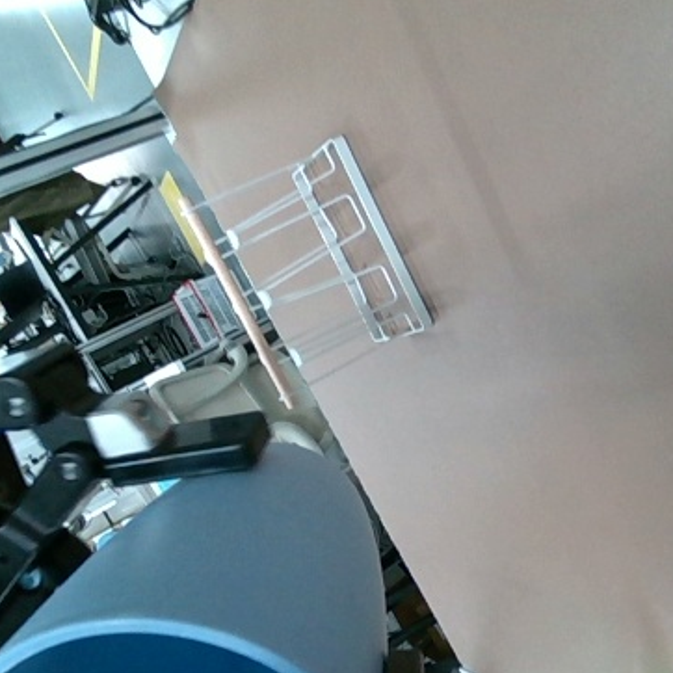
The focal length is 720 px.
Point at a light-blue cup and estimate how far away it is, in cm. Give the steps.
Pixel: (229, 616)
Opposite edges: (10, 641), (383, 653)
Apparent size = sqrt((383 - 10)^2 + (653 - 641)^2) = 373 px
Real size: about 6.7 cm
Depth = focal length * real size / apparent size = 720 * 6.7 / 373 = 12.9 cm
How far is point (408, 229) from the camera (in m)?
0.76
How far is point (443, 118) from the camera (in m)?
0.63
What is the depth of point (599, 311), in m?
0.59
